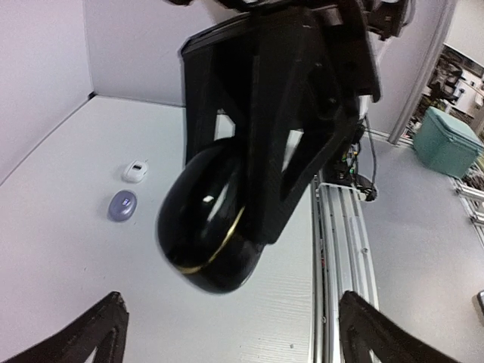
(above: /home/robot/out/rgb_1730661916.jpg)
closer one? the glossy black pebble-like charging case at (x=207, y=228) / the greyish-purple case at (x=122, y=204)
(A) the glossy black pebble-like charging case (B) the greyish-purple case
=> A
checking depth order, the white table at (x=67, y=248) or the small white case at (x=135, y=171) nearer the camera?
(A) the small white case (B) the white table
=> B
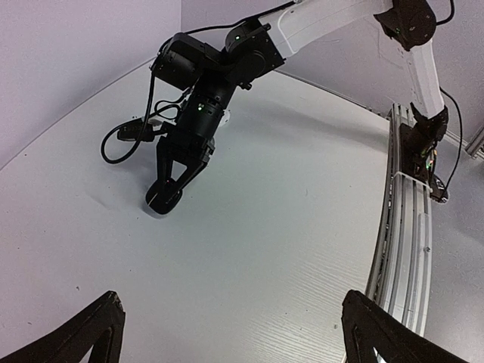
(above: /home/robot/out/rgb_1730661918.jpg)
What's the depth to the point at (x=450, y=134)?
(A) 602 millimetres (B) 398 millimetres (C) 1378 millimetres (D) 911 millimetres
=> A
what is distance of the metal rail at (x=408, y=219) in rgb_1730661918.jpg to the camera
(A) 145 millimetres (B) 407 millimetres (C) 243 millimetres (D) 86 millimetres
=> B
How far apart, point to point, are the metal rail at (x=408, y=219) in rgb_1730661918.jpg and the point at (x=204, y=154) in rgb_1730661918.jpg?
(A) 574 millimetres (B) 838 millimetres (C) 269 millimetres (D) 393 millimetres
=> D
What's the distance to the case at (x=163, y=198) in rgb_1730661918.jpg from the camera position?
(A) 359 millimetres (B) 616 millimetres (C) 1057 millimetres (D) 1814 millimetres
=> A
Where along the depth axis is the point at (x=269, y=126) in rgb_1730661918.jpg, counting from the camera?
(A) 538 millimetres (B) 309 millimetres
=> A
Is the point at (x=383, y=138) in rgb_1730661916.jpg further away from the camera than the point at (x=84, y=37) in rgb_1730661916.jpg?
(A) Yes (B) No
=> A
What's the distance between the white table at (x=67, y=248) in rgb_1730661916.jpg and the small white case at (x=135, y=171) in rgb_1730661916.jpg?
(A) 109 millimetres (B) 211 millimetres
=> B
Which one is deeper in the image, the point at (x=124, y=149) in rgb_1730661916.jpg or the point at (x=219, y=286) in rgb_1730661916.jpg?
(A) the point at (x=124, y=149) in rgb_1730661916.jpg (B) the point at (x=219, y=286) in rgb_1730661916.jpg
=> A
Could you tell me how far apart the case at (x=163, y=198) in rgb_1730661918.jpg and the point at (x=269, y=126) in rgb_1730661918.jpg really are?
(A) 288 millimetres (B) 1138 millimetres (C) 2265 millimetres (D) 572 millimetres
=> A
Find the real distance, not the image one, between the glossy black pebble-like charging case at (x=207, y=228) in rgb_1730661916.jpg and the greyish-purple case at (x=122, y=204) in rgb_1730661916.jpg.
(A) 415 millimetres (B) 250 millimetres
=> A
